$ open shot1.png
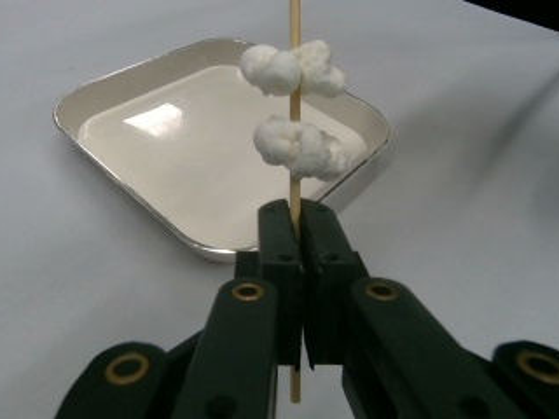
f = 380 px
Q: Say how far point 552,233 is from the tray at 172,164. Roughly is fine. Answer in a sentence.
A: Going straight from point 552,233 to the tray at 172,164 covers 21 cm.
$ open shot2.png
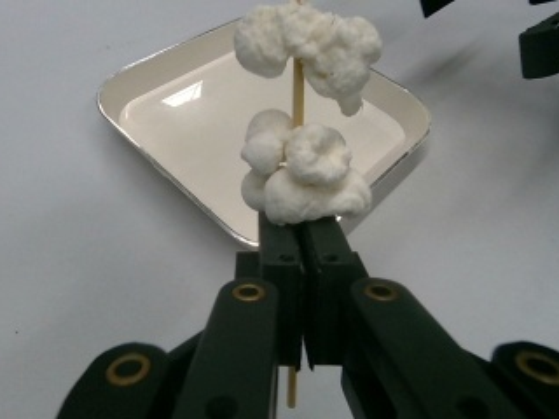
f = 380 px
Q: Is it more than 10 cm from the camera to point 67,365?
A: yep
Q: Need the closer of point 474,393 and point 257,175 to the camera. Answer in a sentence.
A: Point 474,393 and point 257,175 differ in depth, and the closer of them is point 474,393.
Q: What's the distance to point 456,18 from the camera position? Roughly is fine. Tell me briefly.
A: In camera coordinates, point 456,18 has a depth of 34 cm.
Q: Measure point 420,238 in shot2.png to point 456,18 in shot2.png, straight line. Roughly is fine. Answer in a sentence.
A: The segment joining point 420,238 in shot2.png and point 456,18 in shot2.png has a length of 25 cm.
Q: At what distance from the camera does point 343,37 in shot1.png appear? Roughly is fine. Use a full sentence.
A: The distance from the camera to point 343,37 in shot1.png comes out to 35 cm.
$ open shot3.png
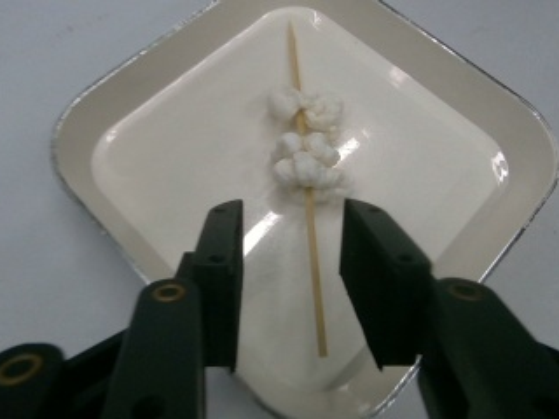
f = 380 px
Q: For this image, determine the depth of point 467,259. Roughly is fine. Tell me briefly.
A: In camera coordinates, point 467,259 has a depth of 14 cm.
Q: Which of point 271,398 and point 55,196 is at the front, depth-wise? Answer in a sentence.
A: Looking at point 271,398 and point 55,196, the camera sits closer to point 271,398.
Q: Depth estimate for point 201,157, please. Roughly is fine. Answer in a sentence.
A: In this image, the depth of point 201,157 is roughly 15 cm.
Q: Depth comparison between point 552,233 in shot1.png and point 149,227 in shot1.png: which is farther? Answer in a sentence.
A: Comparing point 552,233 in shot1.png with point 149,227 in shot1.png, the object at greater depth is point 552,233 in shot1.png.
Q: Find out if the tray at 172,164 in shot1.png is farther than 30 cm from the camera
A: nope
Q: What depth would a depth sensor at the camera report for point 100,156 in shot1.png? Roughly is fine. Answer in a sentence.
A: The estimated depth of point 100,156 in shot1.png from the camera is 20 cm.
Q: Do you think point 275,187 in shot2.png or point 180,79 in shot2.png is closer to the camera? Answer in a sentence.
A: Of point 275,187 in shot2.png and point 180,79 in shot2.png, the one in front from the camera's view is point 275,187 in shot2.png.
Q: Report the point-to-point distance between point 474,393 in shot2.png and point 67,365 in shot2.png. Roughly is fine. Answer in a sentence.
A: Measured point to point, point 474,393 in shot2.png and point 67,365 in shot2.png are 14 cm apart.
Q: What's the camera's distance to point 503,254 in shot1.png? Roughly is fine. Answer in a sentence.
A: The estimated depth of point 503,254 in shot1.png from the camera is 20 cm.
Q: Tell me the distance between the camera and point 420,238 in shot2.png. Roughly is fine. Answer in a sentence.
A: Relative to the camera, point 420,238 in shot2.png sits at a depth of 20 cm.
